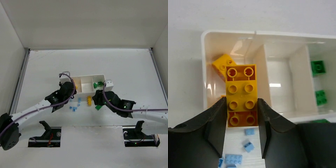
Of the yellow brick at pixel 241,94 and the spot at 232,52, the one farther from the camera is the spot at 232,52.
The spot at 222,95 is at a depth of 0.261 m.
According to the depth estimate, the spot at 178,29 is 0.274 m from the camera.
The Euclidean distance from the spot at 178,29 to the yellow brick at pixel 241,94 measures 0.228 m.
